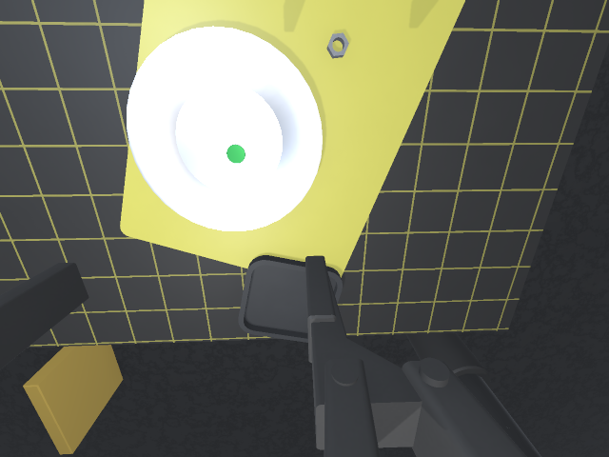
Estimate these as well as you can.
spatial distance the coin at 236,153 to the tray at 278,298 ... 0.210 m.
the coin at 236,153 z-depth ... 0.305 m.
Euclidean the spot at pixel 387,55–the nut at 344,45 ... 0.051 m.
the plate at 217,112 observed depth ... 0.290 m.
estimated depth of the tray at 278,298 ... 0.383 m.
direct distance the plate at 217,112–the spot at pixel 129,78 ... 0.096 m.
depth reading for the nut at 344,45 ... 0.267 m.
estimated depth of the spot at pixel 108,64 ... 0.273 m.
